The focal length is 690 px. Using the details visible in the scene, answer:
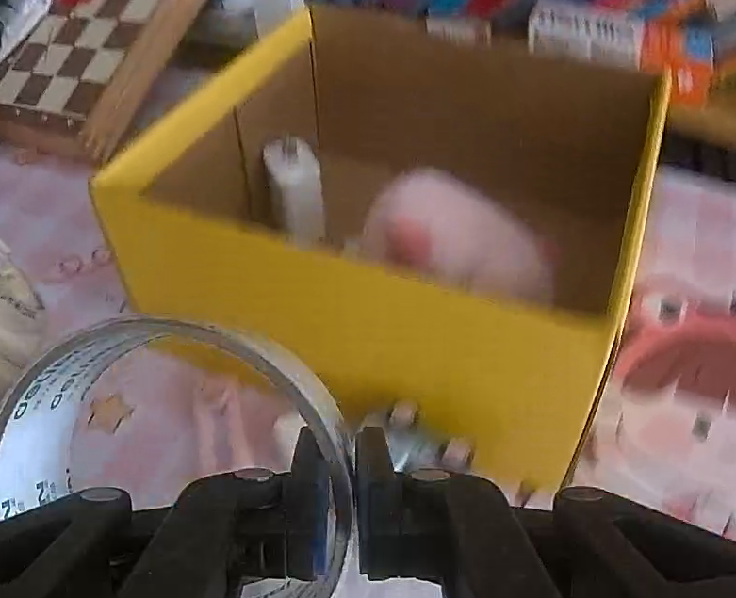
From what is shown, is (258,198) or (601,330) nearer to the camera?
(601,330)

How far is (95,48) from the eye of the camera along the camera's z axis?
51.0cm

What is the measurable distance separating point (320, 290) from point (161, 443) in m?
0.134

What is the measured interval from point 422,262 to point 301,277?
83 mm

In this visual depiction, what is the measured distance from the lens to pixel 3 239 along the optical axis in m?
0.466

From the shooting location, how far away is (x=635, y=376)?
0.364m

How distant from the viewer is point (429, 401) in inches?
11.86

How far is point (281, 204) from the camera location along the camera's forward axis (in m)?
0.424

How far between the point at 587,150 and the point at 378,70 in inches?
5.71

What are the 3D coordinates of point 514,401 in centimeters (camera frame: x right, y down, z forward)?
(5.9, 4.1, 27.8)

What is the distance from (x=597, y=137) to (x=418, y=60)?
122 millimetres

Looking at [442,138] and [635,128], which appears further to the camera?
[442,138]

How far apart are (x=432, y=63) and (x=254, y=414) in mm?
240

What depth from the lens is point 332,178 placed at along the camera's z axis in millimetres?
495

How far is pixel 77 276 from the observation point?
434mm

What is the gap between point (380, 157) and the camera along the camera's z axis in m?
0.498

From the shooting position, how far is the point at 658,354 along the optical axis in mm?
374

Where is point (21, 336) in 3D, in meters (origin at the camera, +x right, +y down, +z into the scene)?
(-0.086, 0.010, 0.160)

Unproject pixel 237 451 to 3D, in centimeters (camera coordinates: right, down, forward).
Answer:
(-6.5, 7.6, 34.1)

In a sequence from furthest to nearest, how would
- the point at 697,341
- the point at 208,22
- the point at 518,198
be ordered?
the point at 208,22
the point at 518,198
the point at 697,341

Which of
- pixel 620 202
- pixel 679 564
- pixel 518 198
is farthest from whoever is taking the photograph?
pixel 518 198

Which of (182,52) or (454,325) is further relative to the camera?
(182,52)

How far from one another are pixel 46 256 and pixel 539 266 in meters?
0.323
